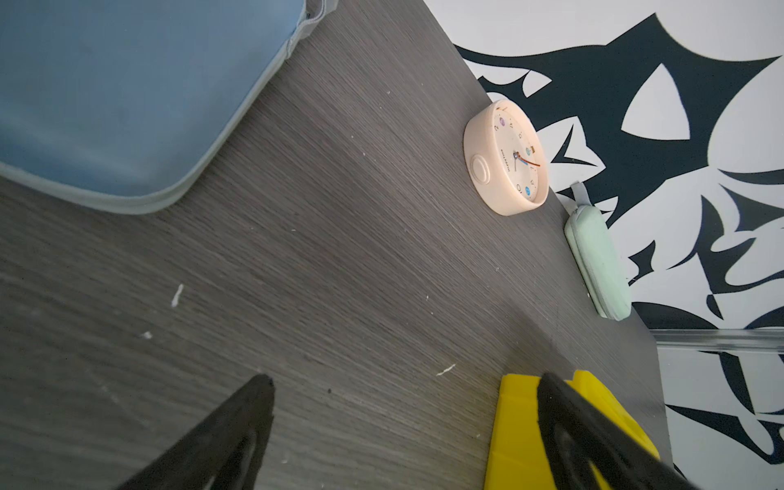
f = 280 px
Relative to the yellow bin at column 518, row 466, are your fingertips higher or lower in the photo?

higher

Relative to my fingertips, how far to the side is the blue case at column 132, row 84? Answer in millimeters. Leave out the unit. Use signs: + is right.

-95

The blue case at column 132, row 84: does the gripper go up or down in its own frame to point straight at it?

up

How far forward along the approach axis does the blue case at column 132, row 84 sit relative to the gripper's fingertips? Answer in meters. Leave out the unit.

0.053

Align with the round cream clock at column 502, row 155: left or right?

right

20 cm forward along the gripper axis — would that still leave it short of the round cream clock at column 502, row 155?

yes

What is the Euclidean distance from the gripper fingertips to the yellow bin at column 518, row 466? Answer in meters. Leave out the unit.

0.185

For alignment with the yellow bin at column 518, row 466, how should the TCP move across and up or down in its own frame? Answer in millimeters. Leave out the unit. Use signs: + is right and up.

95, -150

